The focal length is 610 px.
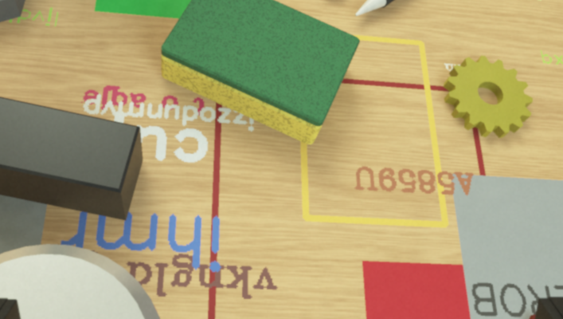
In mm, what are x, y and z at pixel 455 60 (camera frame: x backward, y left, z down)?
(-372, -106, -60)

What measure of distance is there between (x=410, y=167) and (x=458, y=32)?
4.04 inches

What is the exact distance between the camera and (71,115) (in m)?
0.27

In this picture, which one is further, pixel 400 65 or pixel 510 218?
pixel 400 65

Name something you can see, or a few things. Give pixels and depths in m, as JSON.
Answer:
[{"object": "gear", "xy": [480, 110], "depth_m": 0.351}, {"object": "block", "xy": [32, 151], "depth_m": 0.262}, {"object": "sponge", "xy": [258, 57], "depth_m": 0.315}]

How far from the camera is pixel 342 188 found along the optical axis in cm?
32.4

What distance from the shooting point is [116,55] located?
334mm

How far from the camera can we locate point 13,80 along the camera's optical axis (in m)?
0.32

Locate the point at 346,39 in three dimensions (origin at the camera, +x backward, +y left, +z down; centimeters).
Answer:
(-33.0, -3.5, -6.5)

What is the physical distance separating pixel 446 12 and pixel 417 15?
2.0 centimetres

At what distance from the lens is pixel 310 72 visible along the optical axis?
0.32 m

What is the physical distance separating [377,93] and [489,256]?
0.11m

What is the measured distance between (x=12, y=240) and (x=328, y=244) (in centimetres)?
15.3

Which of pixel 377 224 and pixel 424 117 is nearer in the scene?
pixel 377 224

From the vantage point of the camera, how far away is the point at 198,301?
0.942ft

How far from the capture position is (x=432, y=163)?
340 millimetres

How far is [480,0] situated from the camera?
0.40 m
